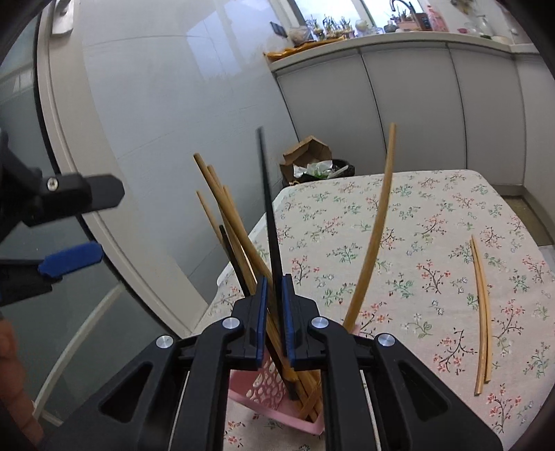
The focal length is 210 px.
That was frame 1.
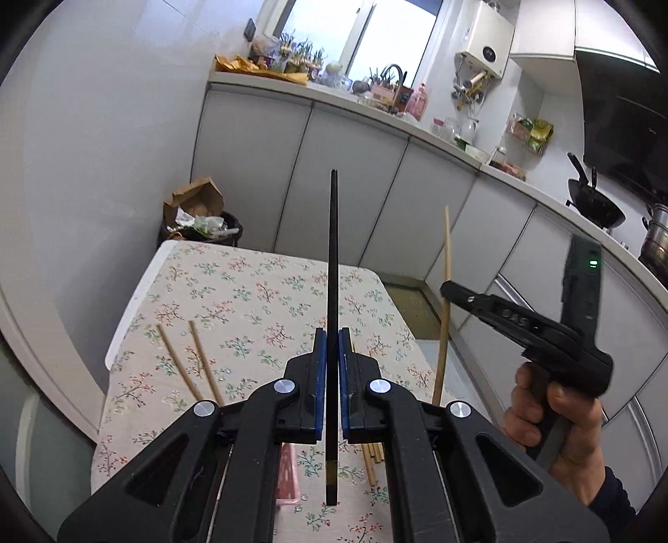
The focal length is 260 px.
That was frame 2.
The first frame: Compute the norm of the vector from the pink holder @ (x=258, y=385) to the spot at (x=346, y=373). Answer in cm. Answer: 13.1 cm
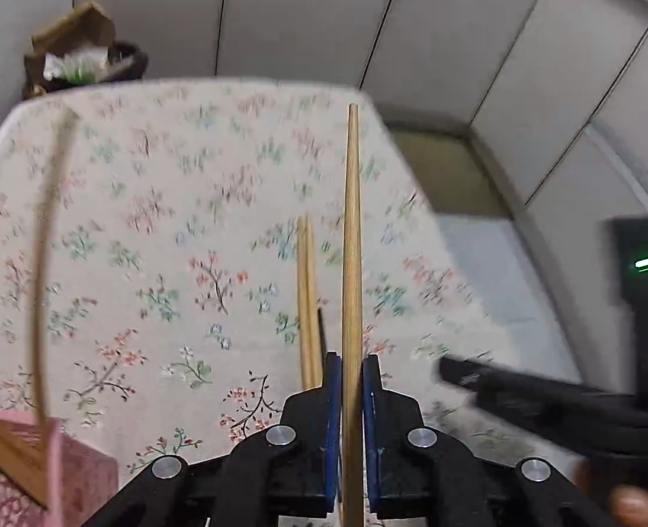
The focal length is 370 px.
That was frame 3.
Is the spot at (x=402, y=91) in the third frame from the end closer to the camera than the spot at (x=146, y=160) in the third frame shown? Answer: no
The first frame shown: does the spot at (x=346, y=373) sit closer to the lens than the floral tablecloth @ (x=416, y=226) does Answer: yes
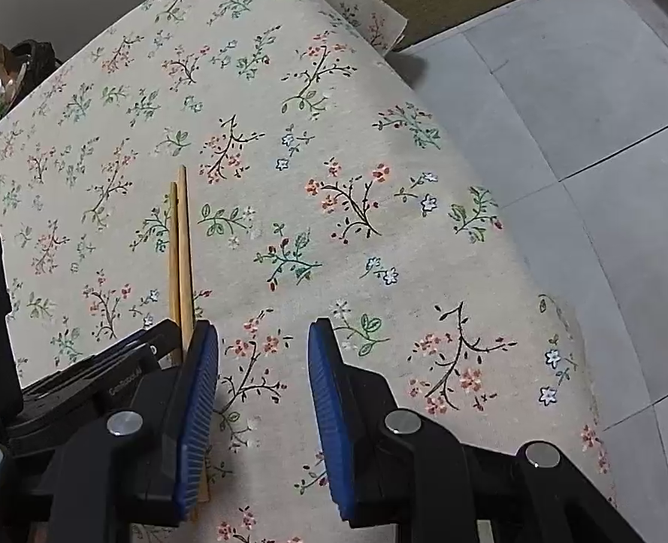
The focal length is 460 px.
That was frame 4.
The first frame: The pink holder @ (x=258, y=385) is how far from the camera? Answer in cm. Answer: 14.3 cm
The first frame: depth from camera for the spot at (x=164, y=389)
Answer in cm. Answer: 4.5 cm
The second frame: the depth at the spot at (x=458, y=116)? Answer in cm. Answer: 133.0 cm
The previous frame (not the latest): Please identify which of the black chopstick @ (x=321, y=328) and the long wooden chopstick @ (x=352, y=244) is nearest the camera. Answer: the long wooden chopstick
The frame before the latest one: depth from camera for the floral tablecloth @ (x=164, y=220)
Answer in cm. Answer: 33.4 cm
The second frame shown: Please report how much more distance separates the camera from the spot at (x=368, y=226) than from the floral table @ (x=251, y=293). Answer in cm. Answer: 60.2 cm
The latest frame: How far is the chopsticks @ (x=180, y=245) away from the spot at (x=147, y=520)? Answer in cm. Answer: 26.3 cm
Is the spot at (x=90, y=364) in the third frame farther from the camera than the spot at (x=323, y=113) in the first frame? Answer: no
